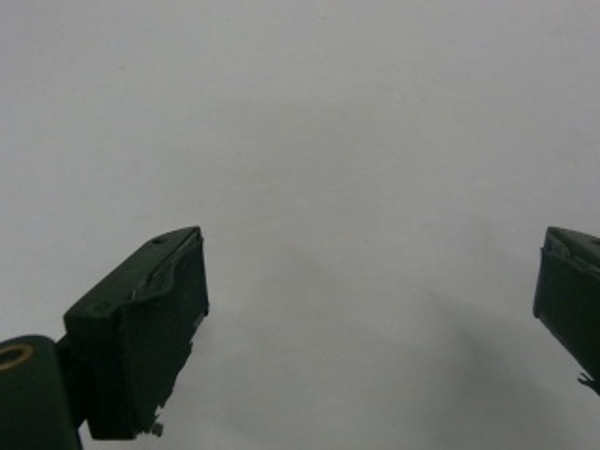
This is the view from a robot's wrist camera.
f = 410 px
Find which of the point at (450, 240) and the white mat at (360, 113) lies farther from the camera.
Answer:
the white mat at (360, 113)
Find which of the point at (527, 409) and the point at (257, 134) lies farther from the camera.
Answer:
the point at (257, 134)
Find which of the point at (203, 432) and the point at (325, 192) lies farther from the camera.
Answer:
the point at (325, 192)
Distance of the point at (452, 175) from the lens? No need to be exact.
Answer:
144 millimetres
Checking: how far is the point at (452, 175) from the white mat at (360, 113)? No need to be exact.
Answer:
42 millimetres
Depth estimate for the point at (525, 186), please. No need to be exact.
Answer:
142 millimetres
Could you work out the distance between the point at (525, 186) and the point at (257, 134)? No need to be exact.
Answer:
100 millimetres
